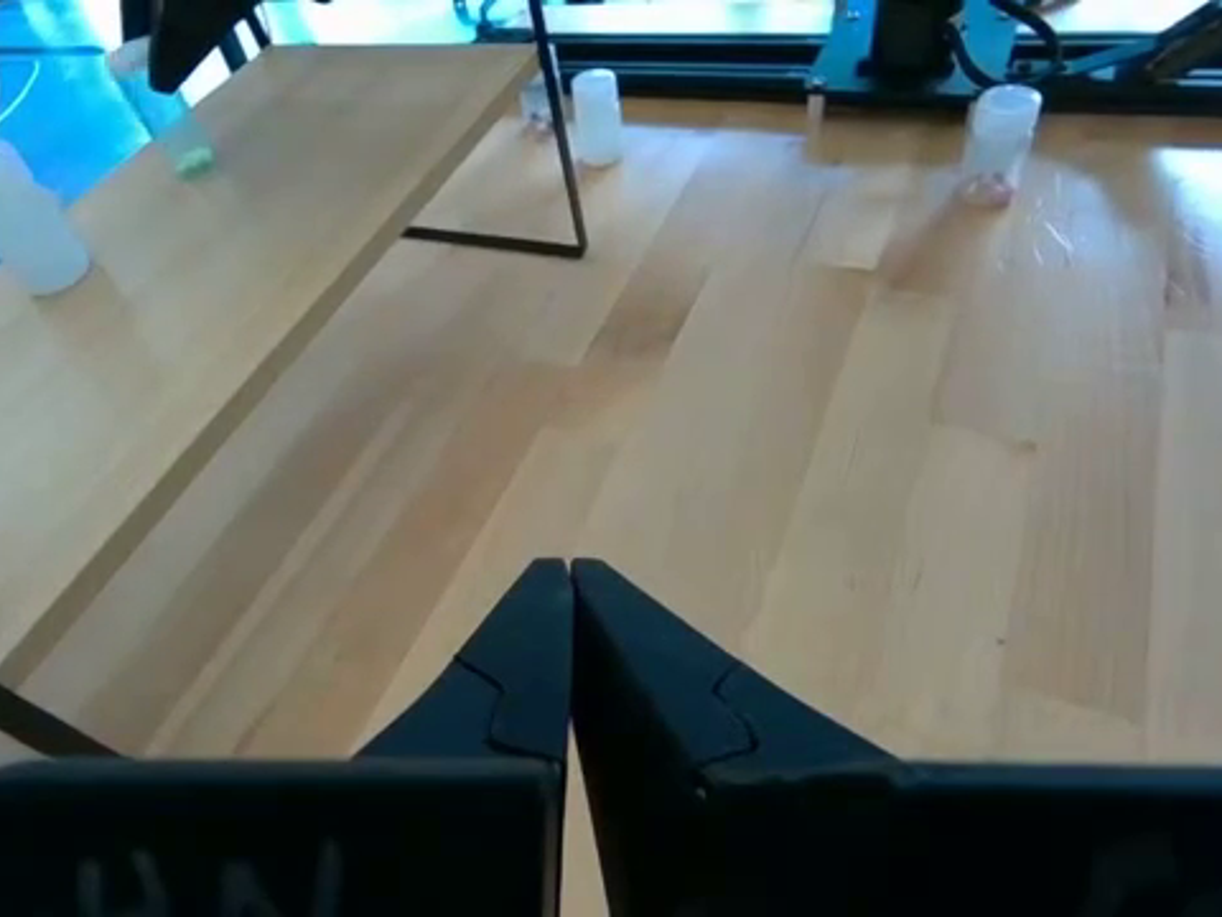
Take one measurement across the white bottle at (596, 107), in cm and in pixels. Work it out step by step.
Physical size ≈ 6.6 cm
Edges: (593, 69), (601, 163)
Size in pixels = √((601 - 593)² + (163 - 69)²) = 94 px
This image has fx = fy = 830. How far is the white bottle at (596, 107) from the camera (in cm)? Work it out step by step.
Depth = focal length · physical size / size in pixels = 830 · 6.6 / 94 = 58.3 cm
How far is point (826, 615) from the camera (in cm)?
35.8
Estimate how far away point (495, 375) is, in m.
0.50
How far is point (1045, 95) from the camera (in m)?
0.55
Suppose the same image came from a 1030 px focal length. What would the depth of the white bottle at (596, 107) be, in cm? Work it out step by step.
Depth = focal length · physical size / size in pixels = 1030 · 6.6 / 94 = 72.3 cm
